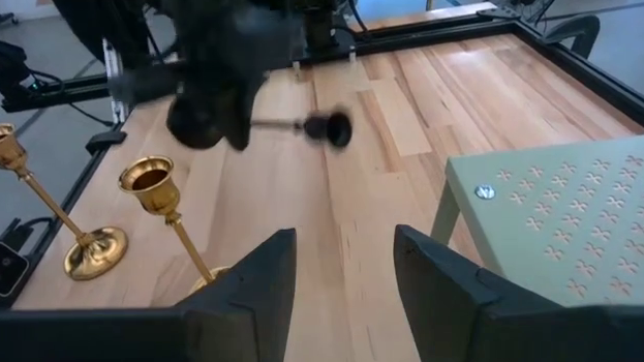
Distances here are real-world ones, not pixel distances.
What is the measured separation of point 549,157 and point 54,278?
0.447 metres

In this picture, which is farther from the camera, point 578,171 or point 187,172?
point 187,172

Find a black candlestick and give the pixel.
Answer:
(259, 120)

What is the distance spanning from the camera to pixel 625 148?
0.175m

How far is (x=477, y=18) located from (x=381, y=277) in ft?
1.933

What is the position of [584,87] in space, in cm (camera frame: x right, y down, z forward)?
(36.9, -13.2, 47.3)

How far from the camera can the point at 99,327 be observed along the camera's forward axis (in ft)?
0.112

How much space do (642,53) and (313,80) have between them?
8.225 ft

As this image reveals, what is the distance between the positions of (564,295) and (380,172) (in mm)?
278

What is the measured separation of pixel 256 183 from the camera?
1.348 feet

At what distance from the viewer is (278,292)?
0.073 metres

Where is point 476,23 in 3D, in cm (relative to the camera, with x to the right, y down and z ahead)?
(29.3, -30.0, 63.8)

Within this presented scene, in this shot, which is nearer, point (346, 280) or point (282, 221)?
point (346, 280)

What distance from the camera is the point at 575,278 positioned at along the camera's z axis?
13.1 centimetres

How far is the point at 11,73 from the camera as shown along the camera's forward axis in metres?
0.590

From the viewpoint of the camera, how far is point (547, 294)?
128mm

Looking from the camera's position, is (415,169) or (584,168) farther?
(415,169)

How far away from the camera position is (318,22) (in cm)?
59.9
